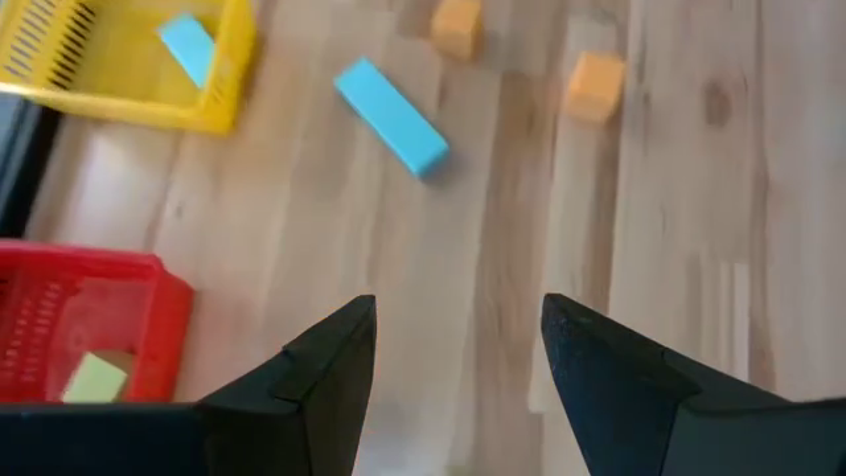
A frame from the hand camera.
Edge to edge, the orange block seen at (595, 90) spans 0.034 meters.
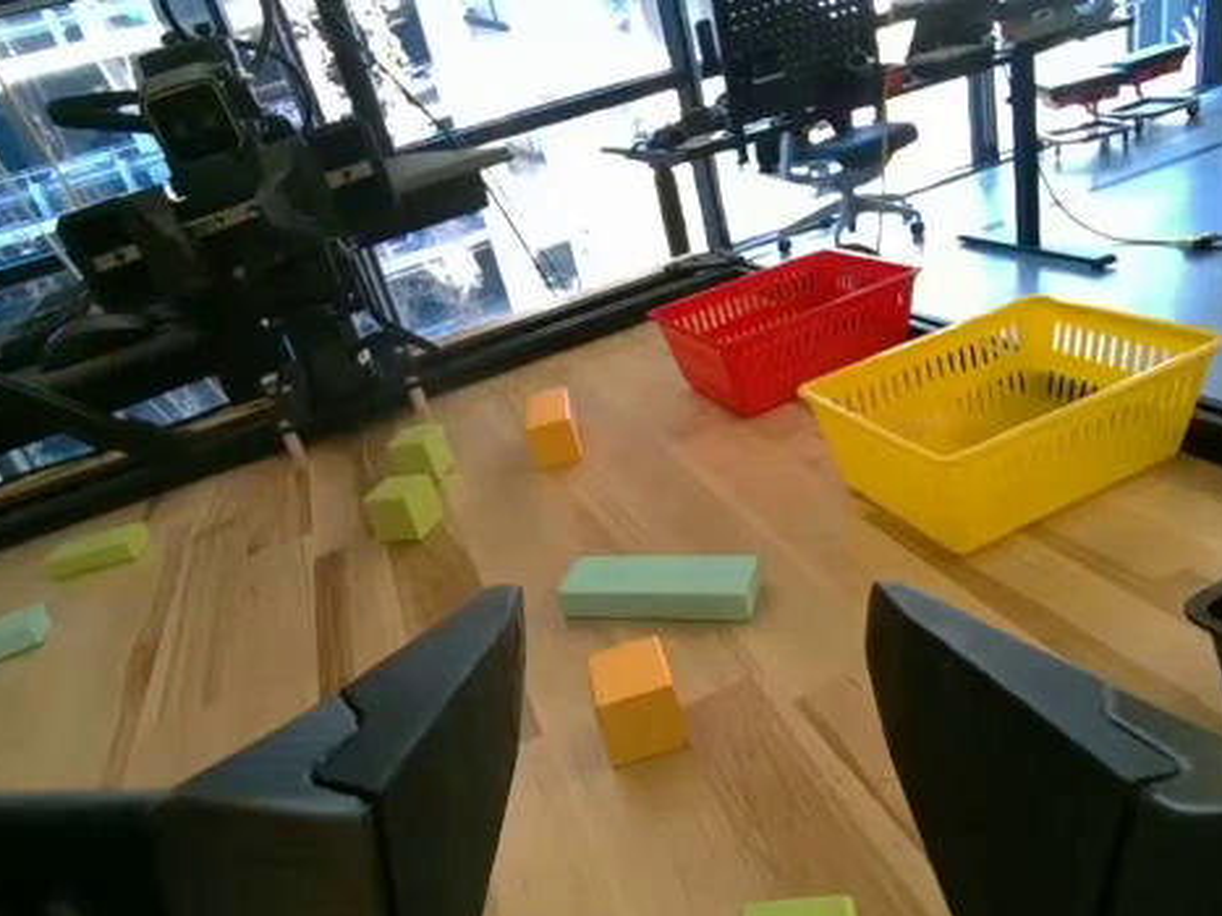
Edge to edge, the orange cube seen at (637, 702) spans 0.027 meters.
